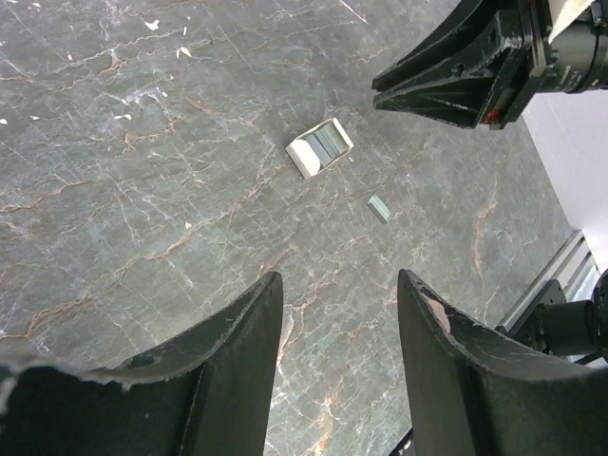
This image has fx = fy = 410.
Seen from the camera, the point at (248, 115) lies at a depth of 31.6 cm.
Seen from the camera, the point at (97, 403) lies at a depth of 4.4 cm.
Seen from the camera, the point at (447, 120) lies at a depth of 30.7 cm.
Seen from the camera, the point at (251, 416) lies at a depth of 9.7 cm.
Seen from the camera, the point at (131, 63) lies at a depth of 27.1 cm.
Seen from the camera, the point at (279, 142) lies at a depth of 32.6 cm.
